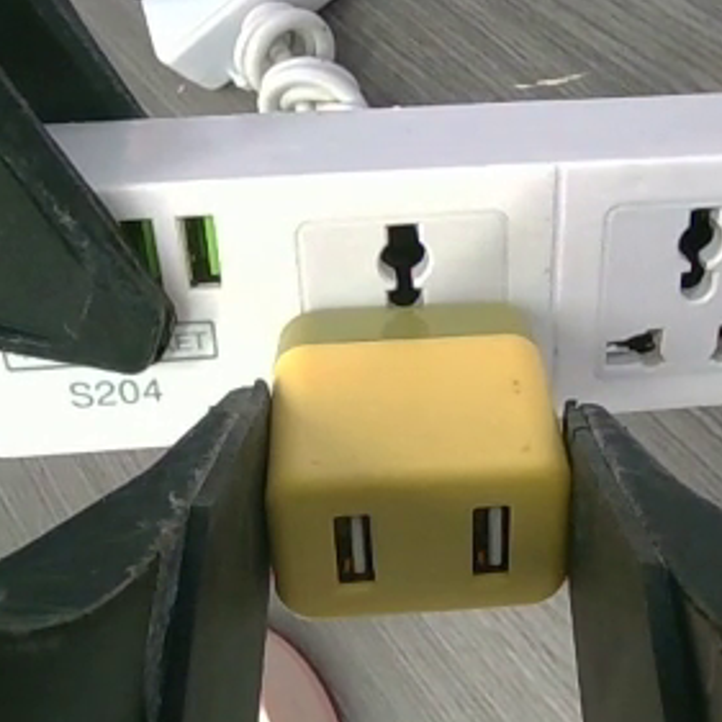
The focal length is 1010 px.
Which side of centre, left or right, is the only one the white power strip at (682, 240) is absent from?
Left.
If the yellow plug and the white power strip swapped places, on which side of the yellow plug would the white power strip then be in the image, right or left?
Left.
Reading the photo as a north-up map, which of the white power strip or the yellow plug would you reach first when walking in from its northern edge?
The white power strip.
Sliding a ruler held flat across the picture from its top edge downward, which of the white power strip or the yellow plug does the ruler reach first?
The white power strip.
